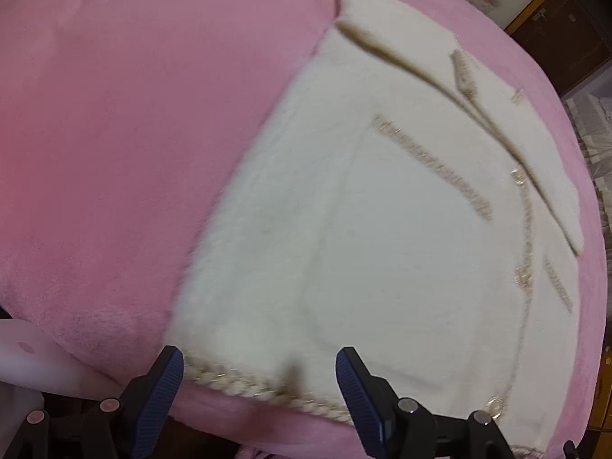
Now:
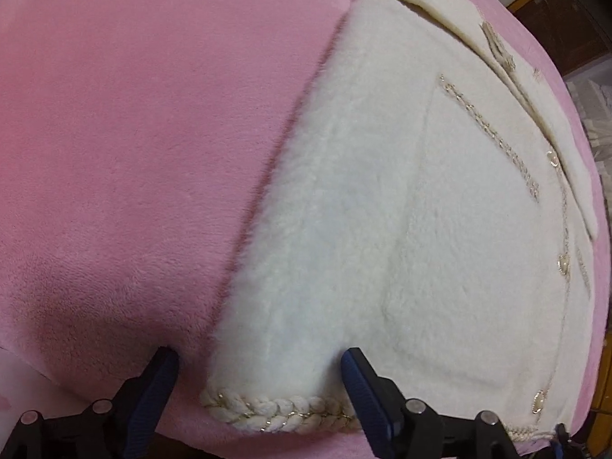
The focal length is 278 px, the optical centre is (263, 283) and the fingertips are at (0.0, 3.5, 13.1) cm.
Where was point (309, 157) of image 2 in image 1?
[235, 197]
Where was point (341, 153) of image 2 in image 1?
[259, 193]
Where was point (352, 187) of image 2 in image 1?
[269, 215]
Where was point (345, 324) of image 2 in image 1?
[268, 312]
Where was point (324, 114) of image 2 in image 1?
[250, 167]
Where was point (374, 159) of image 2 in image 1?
[291, 194]
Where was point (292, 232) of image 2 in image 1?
[220, 243]
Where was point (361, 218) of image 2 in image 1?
[279, 236]
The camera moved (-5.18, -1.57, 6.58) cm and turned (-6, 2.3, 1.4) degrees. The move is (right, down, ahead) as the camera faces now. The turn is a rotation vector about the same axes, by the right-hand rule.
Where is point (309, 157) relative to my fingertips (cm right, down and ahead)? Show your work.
Same point in image 1: (235, 197)
Lens distortion: small
Without the rotation = (235, 197) rotated by (6, -2.3, -1.4) degrees = (220, 164)
Disparity in x = 220 - 309 = -89 px
Pixels from centre = 220 - 263 = -43 px
Depth = (focal length * move right - pixels from centre * move ahead) / disparity = (278 * (-5.18) - (-43) * 6.58) / (-89) = (-1440.04 - (-282.94)) / (-89) = -1157.1 / (-89) = 13.0 cm
Right of the camera: about 2.3 cm
Down from the camera: about -6.4 cm
Offset = (right, down, depth) - fingertips = (2.3, -6.4, 13.0) - (0.0, 3.5, 13.1) = (2.3, -9.9, -0.1) cm
If I closed now, would that point be between the fingertips? no
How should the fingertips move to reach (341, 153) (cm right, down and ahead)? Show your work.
Same point in image 1: (259, 193)
Lens distortion: too large to triangulate
Estimated depth: about 12.4 cm
Right of the camera: about 3.9 cm
Down from the camera: about -6.5 cm
Offset = (right, down, depth) - fingertips = (3.9, -6.5, 12.4) - (0.0, 3.5, 13.1) = (3.9, -10.0, -0.7) cm
If I closed now, would that point be between the fingertips? no
